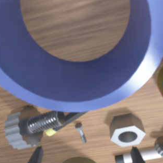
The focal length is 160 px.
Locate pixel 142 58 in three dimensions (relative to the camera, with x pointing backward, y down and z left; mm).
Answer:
(-79, -12, -31)

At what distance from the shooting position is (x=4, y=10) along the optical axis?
91 millimetres

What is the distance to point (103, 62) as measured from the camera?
0.395ft

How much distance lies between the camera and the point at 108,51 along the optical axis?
127 mm

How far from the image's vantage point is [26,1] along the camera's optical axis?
10.9 centimetres

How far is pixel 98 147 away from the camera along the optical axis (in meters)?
0.21

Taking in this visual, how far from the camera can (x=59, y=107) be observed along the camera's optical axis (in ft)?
0.33

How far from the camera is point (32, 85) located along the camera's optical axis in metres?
0.10

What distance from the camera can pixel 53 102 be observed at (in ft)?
0.32

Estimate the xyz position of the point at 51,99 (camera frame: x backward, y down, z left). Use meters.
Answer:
(-0.096, 0.010, 0.017)

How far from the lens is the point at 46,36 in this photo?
0.12m
